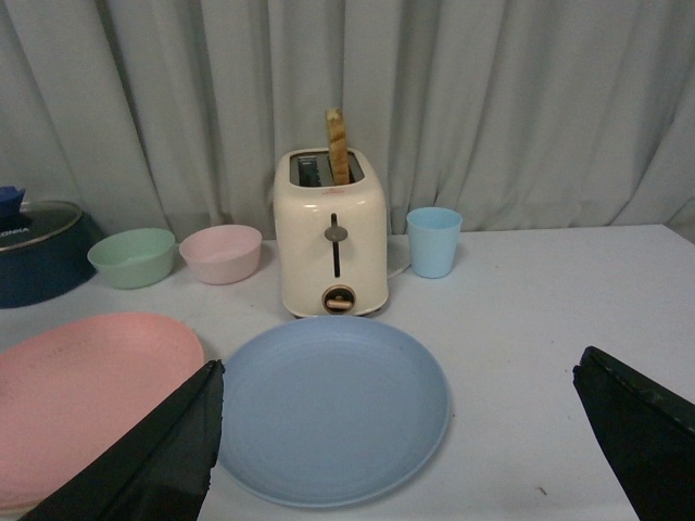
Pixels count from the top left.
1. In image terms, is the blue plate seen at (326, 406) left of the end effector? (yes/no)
yes
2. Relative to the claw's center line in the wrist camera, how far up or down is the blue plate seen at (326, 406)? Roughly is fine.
I'd say 26cm down.
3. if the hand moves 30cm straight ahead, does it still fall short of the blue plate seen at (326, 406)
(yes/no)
no
